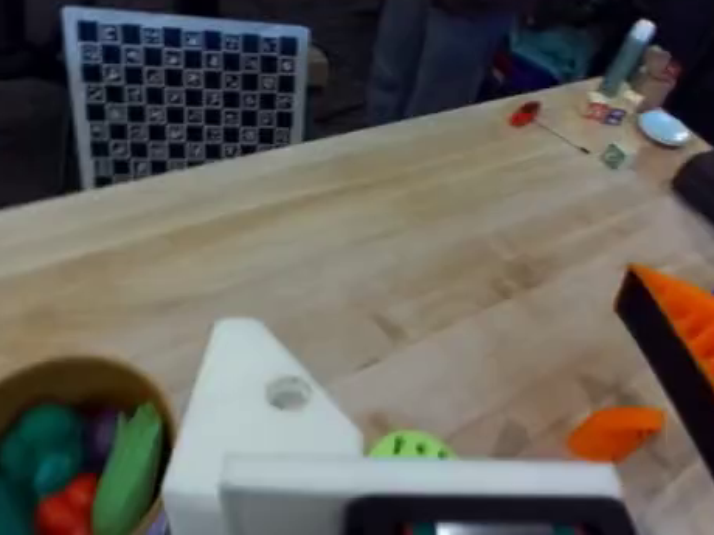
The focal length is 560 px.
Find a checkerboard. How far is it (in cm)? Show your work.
Pixel: (185, 90)
Edge pixels: (71, 98), (308, 68)
Size in pixels = √((308 − 71)² + (98 − 68)²) = 239 px
Actual size ≈ 65.2 cm
Distance = focal length × actual size / size in pixels = 560 × 65.2 / 239 = 152.8 cm
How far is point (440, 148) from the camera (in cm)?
79.8
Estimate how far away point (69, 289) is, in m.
0.54
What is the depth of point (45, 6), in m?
1.47
